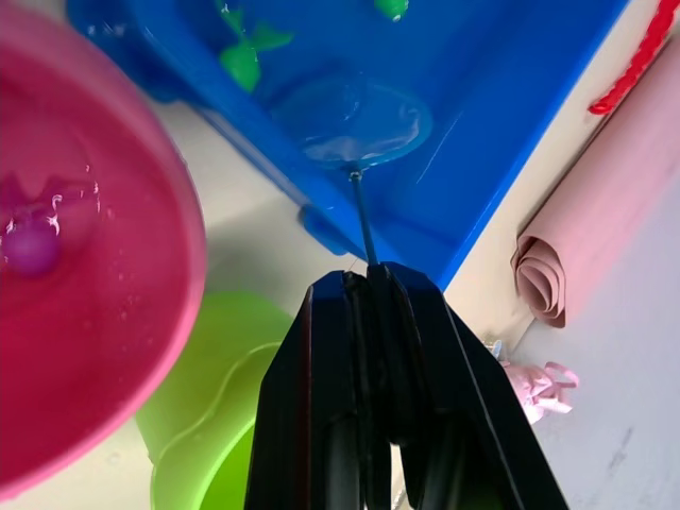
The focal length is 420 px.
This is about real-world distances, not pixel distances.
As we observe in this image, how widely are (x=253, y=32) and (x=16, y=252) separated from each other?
0.12 meters

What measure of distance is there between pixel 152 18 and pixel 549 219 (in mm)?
393

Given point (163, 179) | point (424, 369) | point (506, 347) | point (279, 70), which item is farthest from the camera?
point (506, 347)

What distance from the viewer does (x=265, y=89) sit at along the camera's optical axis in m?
0.18

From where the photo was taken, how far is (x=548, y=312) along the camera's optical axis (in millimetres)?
474

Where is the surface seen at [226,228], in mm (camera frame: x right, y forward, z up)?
(-52, 197, 10)

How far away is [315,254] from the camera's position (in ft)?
0.78

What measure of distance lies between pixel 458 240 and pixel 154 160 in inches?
6.80

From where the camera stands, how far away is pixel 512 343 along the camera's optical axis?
0.50 metres

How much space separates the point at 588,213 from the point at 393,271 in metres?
0.41

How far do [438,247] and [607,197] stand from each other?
305 millimetres

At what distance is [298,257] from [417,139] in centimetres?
9.4

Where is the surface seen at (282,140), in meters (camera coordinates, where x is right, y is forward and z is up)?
(-0.017, 0.128, 0.034)

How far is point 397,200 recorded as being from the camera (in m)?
0.25

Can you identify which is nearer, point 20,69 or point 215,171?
point 20,69

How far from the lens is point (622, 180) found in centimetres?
43.6

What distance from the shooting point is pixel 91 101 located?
0.252 feet

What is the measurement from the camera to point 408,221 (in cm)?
24.1

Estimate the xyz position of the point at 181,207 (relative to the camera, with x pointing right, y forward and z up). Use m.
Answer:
(-0.035, 0.093, 0.010)

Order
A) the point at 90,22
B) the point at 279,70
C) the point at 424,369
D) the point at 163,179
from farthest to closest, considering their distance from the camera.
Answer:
the point at 279,70
the point at 90,22
the point at 163,179
the point at 424,369

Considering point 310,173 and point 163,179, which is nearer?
point 163,179

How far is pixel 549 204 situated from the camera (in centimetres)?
41.1

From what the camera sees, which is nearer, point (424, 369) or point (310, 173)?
point (424, 369)
